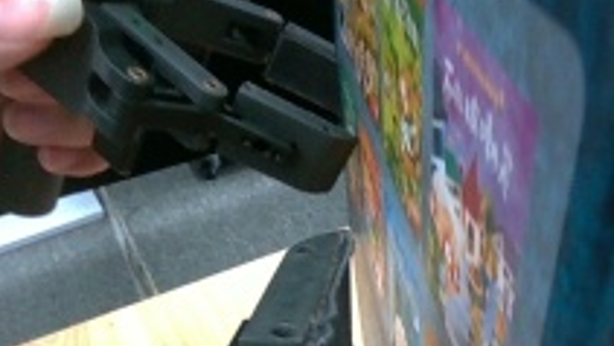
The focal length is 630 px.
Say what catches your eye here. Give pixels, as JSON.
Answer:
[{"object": "book", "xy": [484, 184]}]

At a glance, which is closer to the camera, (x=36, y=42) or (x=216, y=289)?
(x=36, y=42)

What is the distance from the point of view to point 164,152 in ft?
5.298

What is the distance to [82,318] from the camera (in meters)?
1.372

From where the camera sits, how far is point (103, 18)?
0.656 ft

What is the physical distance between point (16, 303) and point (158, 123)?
139.6 cm

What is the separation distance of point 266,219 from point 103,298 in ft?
1.325

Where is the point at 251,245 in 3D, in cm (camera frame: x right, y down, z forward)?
(-12.3, 17.2, 150.4)

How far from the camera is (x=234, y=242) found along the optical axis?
5.005 feet

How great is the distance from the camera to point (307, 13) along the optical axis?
4.804 ft

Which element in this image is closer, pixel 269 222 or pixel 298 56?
pixel 298 56

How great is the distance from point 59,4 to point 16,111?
65 mm

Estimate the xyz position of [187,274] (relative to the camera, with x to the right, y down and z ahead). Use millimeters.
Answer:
(-257, 229, 1446)

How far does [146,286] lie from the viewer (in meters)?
1.432

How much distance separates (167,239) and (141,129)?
1.409 metres

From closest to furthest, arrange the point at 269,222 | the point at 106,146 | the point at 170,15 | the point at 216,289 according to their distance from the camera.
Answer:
the point at 106,146, the point at 170,15, the point at 216,289, the point at 269,222

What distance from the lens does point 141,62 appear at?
0.205 m

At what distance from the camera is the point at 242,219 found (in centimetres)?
159.5
